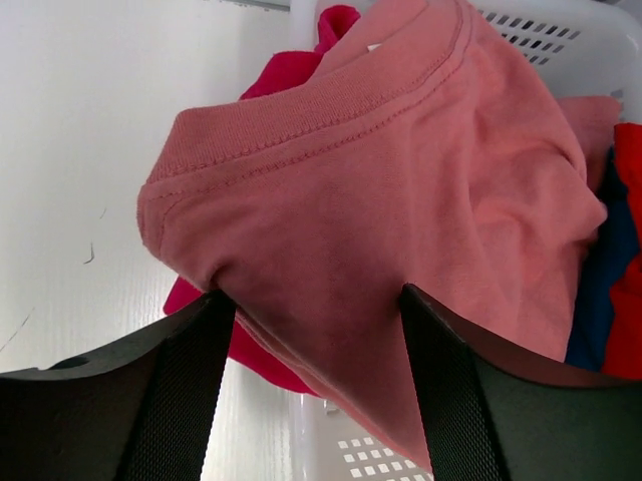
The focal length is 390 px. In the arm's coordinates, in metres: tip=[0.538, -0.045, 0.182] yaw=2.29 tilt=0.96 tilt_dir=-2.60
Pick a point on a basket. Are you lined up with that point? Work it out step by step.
Basket: at (583, 44)
Spot straight below the gripper: (315, 287)
Offset right in the picture ≈ 0.218 m
Offset up in the picture ≈ 0.172 m
Picture right, in the arm's axes = (cos(yaw), sin(yaw)) = (cos(2.29), sin(2.29)) = (-0.659, 0.752)
Picture up, in the arm's axes = (-sin(yaw), cos(yaw)) = (-0.752, -0.659)
Move = offset right * picture right + offset up * picture up = 0.218 * (-0.659, 0.752) + 0.172 * (-0.752, -0.659) = (-0.273, 0.051) m
New position = tip + move = (0.538, -0.045) + (-0.273, 0.051) = (0.265, 0.006) m
Length of the move = sqrt((-0.273)^2 + 0.051^2) = 0.278 m
Lined up (within 0.02 m)? 0.278 >= 0.02, so no
